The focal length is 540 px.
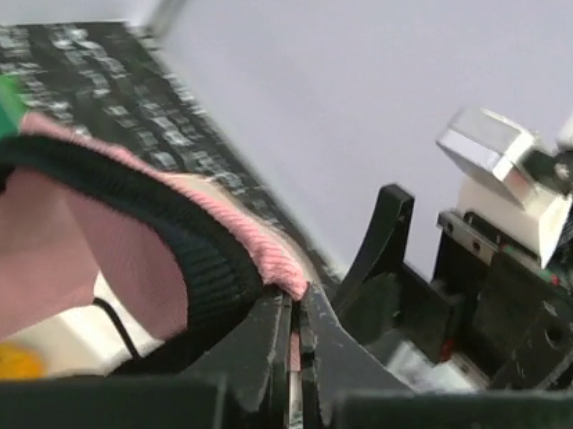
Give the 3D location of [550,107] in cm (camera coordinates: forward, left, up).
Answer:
(72.4, -36.2, 14.7)

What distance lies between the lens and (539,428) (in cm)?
3.2

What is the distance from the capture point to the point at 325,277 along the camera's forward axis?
2.861 ft

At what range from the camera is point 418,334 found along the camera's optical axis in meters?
0.32

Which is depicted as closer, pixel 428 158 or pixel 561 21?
pixel 561 21

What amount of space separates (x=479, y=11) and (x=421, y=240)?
0.37 m

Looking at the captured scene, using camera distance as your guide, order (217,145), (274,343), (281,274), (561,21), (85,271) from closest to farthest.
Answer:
(274,343) < (281,274) < (85,271) < (561,21) < (217,145)

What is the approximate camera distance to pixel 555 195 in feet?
0.79

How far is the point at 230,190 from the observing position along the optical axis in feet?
2.82

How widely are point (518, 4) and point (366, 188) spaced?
363mm

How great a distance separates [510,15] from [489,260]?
0.56 metres

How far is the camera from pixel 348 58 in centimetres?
85.5

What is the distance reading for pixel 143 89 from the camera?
87.6cm

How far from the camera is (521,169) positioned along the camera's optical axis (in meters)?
0.23

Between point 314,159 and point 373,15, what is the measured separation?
10.21 inches

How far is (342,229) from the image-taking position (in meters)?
0.97

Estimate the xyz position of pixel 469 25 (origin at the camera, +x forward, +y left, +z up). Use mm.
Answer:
(742, -256, 264)

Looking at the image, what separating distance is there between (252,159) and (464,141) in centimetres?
71.3

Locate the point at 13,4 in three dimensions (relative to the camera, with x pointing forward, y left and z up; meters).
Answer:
(0.778, 0.389, 0.299)

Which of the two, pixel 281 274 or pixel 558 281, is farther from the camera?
pixel 558 281

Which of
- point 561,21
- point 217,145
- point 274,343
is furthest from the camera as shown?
point 217,145

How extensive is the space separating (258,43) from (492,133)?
74.4 centimetres

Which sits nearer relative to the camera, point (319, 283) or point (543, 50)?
point (543, 50)
